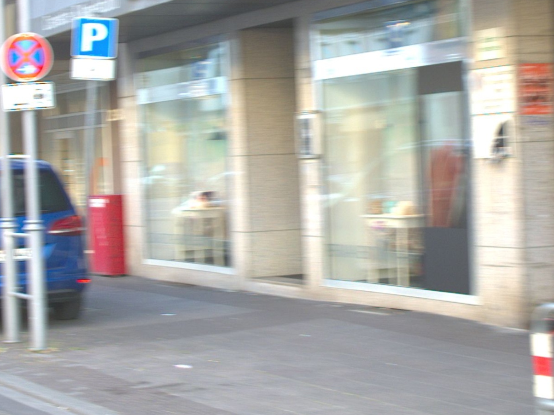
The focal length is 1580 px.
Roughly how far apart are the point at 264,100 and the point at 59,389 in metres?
7.25

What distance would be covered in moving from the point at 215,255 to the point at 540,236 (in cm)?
876

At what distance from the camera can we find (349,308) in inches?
594

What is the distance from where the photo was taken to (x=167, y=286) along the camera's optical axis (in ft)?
62.4

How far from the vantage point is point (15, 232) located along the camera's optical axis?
15.2 metres

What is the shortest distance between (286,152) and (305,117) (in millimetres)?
474

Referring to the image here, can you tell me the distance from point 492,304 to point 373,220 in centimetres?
303

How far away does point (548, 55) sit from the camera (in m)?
13.1

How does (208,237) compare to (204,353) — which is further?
(208,237)

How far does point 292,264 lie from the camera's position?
59.4 ft

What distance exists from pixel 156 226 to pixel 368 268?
514 centimetres

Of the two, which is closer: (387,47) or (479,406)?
(479,406)

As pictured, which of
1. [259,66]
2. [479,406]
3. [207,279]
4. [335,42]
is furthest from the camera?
[207,279]

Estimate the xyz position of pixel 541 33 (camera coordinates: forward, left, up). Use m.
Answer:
(13.01, -2.17, 1.42)

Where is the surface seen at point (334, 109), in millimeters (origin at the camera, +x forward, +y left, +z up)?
(16142, -584, 994)

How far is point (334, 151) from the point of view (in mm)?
16221

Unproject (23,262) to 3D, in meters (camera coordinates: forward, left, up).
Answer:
(14.37, 2.32, -0.51)

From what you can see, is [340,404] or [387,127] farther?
[387,127]

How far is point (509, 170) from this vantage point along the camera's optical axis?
525 inches

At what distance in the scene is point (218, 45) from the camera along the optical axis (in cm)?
2002

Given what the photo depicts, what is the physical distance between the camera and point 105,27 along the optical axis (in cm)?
1678

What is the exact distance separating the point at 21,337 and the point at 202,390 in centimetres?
390

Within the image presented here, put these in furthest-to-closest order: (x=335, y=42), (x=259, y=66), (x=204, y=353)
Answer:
(x=259, y=66)
(x=335, y=42)
(x=204, y=353)
